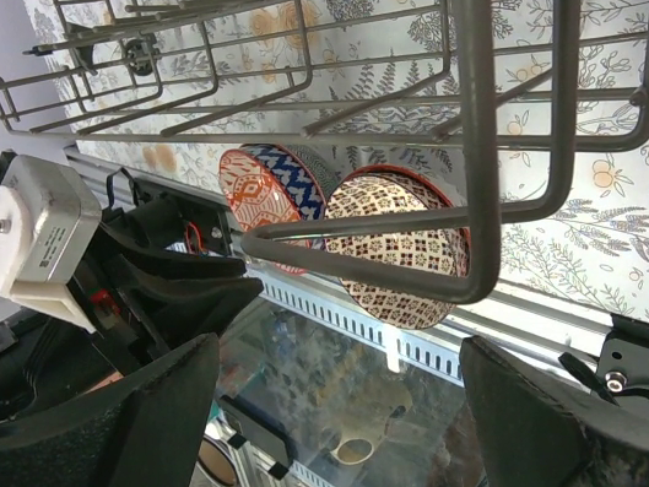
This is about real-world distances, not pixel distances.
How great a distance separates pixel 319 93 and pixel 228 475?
4.516 ft

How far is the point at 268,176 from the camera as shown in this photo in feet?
1.18

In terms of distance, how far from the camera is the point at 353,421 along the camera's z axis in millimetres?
602

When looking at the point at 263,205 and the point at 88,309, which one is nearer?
the point at 88,309

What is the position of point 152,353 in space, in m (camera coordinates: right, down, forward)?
(-0.035, 0.023, 0.098)

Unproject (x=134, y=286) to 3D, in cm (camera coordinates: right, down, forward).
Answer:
(-9.4, 2.1, 23.8)

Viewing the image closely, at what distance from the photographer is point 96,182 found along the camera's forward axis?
778 millimetres

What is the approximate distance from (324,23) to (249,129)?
146mm

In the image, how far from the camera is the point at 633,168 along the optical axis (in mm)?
273

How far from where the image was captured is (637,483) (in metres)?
0.06

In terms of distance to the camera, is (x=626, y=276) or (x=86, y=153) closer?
(x=626, y=276)

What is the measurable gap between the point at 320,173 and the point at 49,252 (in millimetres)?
226

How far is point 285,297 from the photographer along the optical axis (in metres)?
0.57

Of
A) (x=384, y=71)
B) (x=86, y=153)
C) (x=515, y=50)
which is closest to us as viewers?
(x=515, y=50)

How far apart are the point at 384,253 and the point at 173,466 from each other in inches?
9.02

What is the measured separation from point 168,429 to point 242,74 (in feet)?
1.30

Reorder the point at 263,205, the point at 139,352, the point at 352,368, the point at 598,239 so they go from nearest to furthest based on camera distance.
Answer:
the point at 139,352 → the point at 598,239 → the point at 263,205 → the point at 352,368

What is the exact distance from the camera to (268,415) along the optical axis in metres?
0.77

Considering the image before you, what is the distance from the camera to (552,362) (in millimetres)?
89

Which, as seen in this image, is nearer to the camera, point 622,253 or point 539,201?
point 539,201

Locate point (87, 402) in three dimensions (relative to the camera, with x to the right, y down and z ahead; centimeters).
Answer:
(-3.6, 2.4, 7.4)

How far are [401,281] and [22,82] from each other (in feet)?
1.55

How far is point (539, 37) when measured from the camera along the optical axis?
0.28 meters
